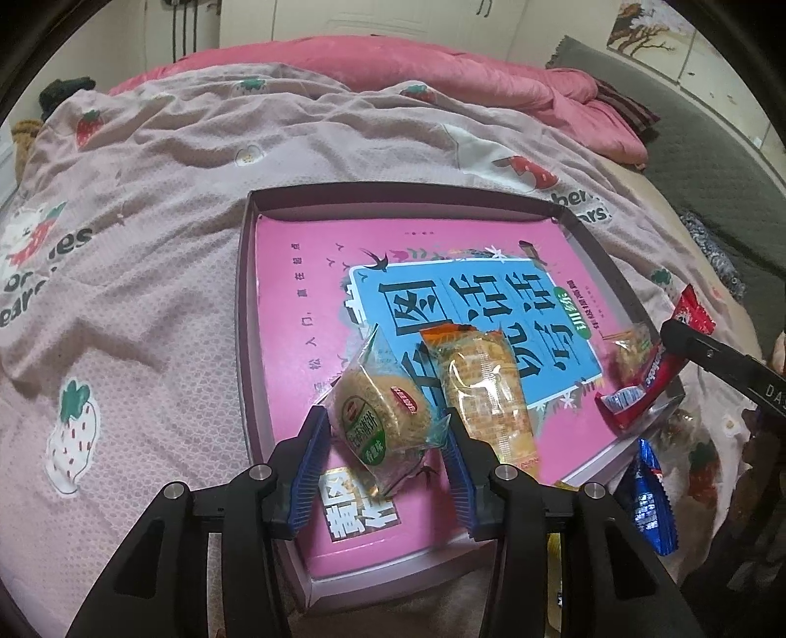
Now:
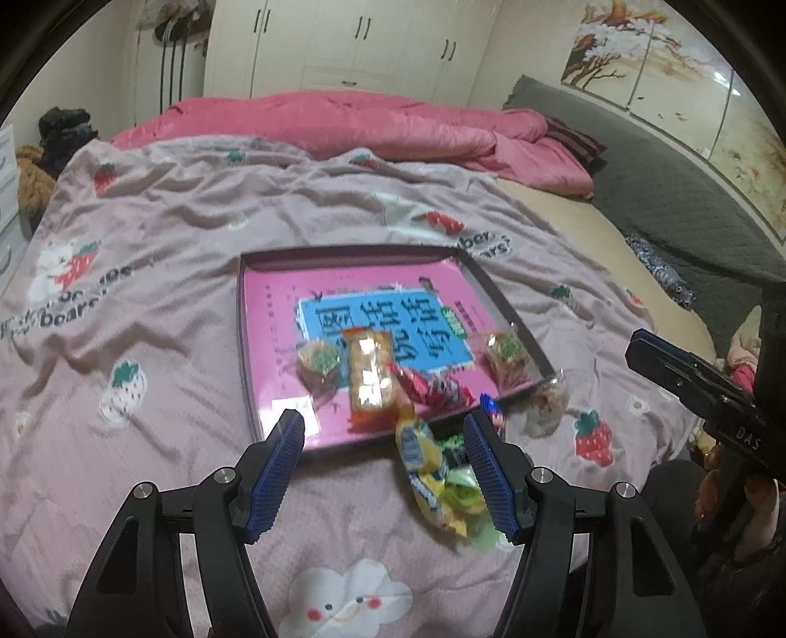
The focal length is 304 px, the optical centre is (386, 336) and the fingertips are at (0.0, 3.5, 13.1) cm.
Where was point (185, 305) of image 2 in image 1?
[157, 281]
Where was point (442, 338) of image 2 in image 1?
[565, 338]
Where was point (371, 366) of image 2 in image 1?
[489, 392]
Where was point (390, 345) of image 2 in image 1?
[505, 351]
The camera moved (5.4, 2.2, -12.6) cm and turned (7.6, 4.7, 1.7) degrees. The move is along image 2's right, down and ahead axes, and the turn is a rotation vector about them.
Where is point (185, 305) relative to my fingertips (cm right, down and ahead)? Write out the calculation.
Match in image 1: (157, 281)
Lens distortion: significant, but it mostly cancels in the depth
With the camera's turn undone = (157, 281) rotated by (-7.6, -4.7, -1.7) degrees = (118, 327)
Shift in x = 118 - 185 = -67 px
Pixels from centre = 118 - 386 = -268 px
Depth = (focal length · move right - pixels from centre · move ahead) / shift = (304 · 5.4 - (-268) · (-12.6)) / (-67) = (1641.6 - 3376.8) / (-67) = -1735.2 / (-67) = 25.9 cm
Right of the camera ≈ -20.4 cm
Down from the camera ≈ -3.2 cm
From the fingertips = (right, down, depth) - fingertips = (-20.4, -3.2, 25.9) - (0.0, 3.5, 13.1) = (-20.4, -6.7, 12.8) cm
Would closing now pinch that exact spot? no
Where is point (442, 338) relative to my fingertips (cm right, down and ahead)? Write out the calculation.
Match in image 1: (565, 338)
Lens distortion: too large to triangulate
Depth ≈ 33.0 cm
Right of the camera = (x - centre x) · depth / focal length = (442 - 386) · 33.0 / 304 = 6.1 cm
Down from the camera = (y - centre y) · depth / focal length = (338 - 336) · 33.0 / 304 = 0.2 cm
From the fingertips = (right, down, depth) - fingertips = (6.1, 0.2, 33.0) - (0.0, 3.5, 13.1) = (6.1, -3.3, 19.9) cm
Would closing now pinch that exact spot? no
